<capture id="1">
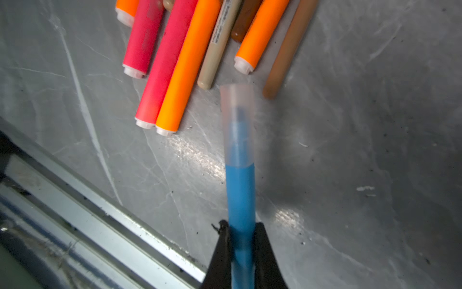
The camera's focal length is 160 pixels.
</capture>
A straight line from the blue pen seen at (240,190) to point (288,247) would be eighty-five millimetres long.
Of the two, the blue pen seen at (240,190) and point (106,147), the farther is point (106,147).
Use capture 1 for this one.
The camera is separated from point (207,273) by fifty-nine millimetres.
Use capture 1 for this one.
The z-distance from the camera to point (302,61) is one hundred seventeen millimetres.
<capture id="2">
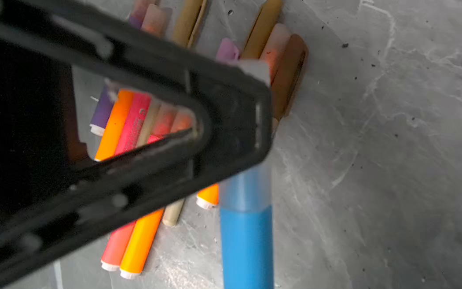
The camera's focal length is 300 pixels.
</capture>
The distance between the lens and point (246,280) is seventy-nine millimetres.
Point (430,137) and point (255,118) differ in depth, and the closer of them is point (255,118).
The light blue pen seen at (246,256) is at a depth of seventy-eight millimetres.
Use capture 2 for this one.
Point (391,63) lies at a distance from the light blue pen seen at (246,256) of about one hundred seventy-four millimetres.
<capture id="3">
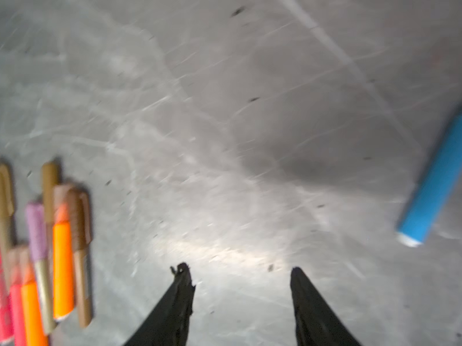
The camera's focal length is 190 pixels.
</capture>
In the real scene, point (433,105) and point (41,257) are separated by three hundred eighty-six millimetres, point to point.
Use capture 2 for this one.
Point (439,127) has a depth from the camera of one hundred seventy-seven millimetres.
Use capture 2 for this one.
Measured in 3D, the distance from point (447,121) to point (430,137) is thirteen millimetres.
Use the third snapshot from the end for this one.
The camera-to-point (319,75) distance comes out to one hundred sixteen millimetres.
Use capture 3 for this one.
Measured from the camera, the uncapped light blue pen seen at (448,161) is one hundred thirty-four millimetres away.
